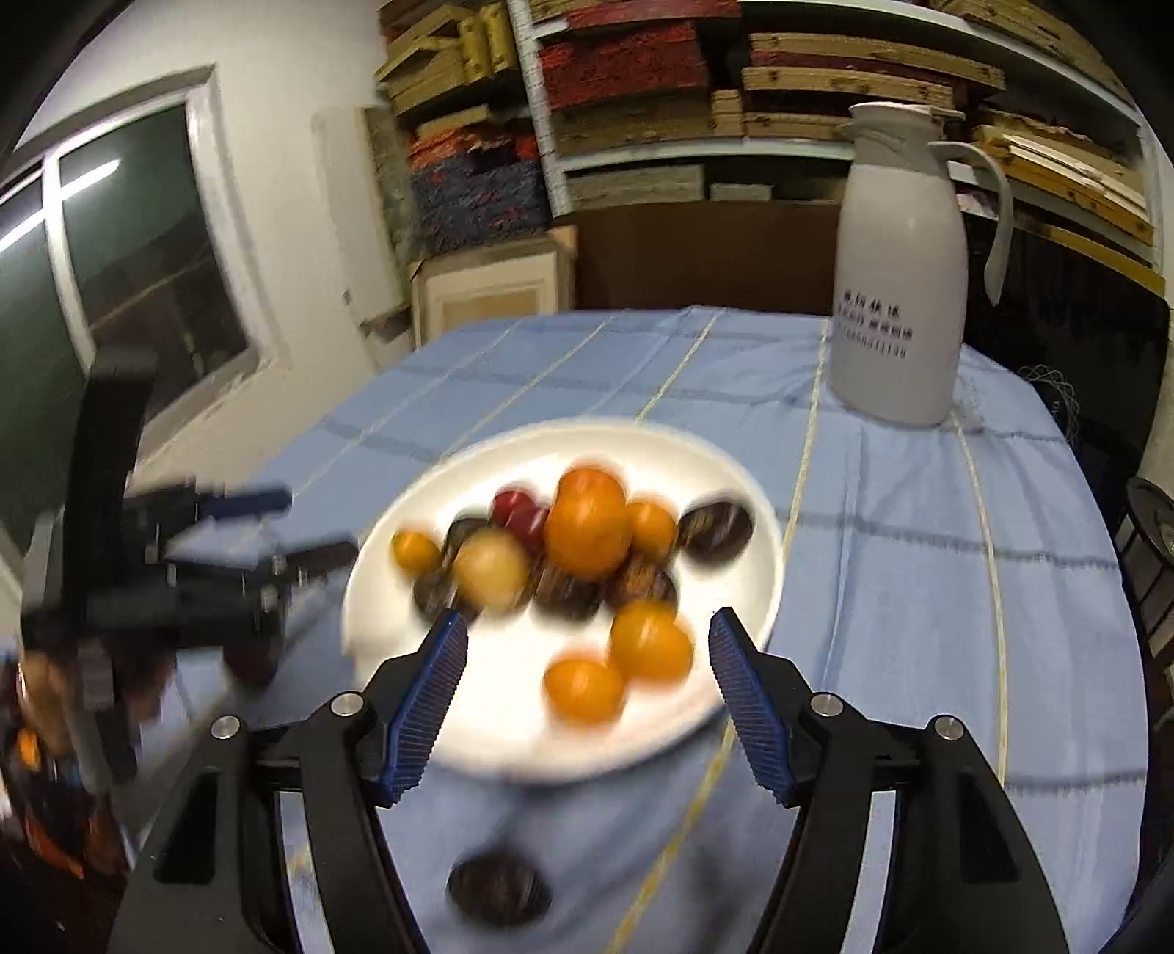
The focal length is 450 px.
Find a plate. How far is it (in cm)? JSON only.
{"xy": [499, 730], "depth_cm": 19.7}
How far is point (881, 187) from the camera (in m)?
0.24
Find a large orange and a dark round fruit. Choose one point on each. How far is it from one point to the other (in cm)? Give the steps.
Large orange: at (588, 528), depth ≈ 21.6 cm
Dark round fruit: at (715, 531), depth ≈ 24.5 cm
Offset across the image ≈ 7.1 cm
Depth offset = 24.5 - 21.6 = 2.9 cm
Straight-line distance = √(offset across the image² + depth offset²) = √(7.1² + 2.9²) = 7.7 cm
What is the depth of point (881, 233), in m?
0.27
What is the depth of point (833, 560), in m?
0.25
